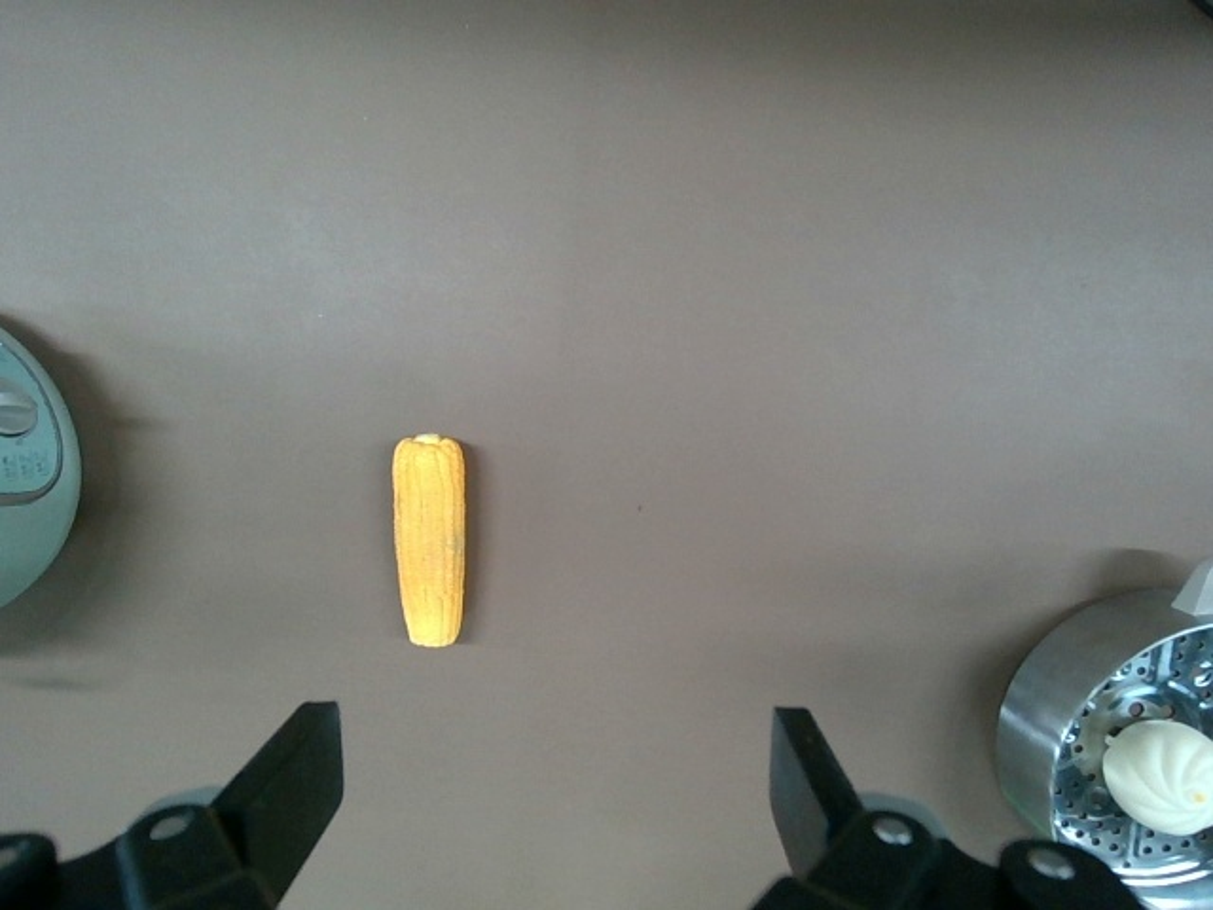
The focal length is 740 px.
Along its longest axis, how long is the corn?
=> Estimated 154 mm.
